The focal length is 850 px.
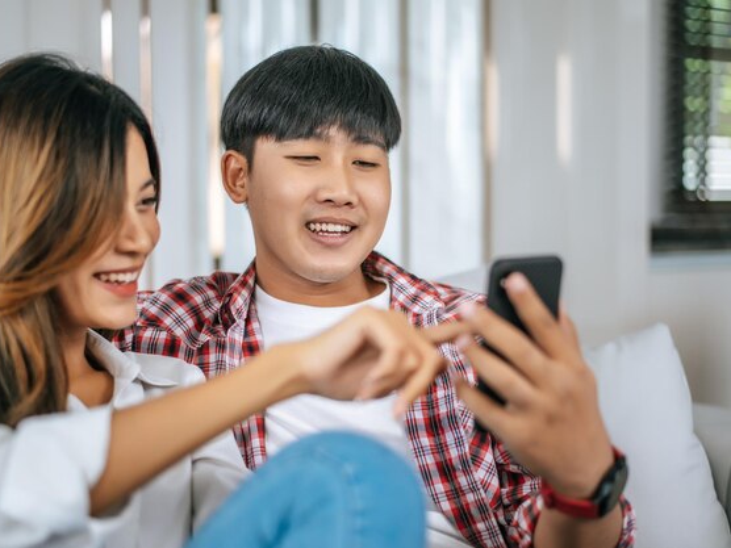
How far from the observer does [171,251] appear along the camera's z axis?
71.1 inches

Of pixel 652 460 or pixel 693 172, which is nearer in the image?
pixel 652 460

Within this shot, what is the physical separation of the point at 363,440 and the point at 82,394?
0.46 m

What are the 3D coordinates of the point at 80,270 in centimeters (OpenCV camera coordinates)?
(-31, 0, 91)

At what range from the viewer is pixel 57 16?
5.48 feet

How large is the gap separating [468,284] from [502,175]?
29.2 inches

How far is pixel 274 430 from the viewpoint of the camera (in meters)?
1.29

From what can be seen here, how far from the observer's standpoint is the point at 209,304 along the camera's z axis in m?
1.39

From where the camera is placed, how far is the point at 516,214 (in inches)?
88.9

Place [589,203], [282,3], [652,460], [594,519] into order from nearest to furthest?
1. [594,519]
2. [652,460]
3. [282,3]
4. [589,203]

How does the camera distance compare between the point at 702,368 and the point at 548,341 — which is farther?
the point at 702,368

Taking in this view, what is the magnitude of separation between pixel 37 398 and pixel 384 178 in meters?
0.65

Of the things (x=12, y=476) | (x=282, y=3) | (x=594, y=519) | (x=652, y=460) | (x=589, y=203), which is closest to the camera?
(x=12, y=476)

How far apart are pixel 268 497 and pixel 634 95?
2.01 m

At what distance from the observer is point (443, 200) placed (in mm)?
2148

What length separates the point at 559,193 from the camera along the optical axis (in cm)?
232

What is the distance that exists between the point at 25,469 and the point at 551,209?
6.04 feet

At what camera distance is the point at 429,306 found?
1385 mm

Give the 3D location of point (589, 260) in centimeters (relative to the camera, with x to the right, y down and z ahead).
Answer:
(63, -4, 237)

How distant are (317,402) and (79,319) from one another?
466mm

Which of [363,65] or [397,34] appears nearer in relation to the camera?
[363,65]

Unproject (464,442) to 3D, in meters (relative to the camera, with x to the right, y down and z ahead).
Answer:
(0.15, 0.25, 1.27)

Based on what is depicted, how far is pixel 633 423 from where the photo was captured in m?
1.39
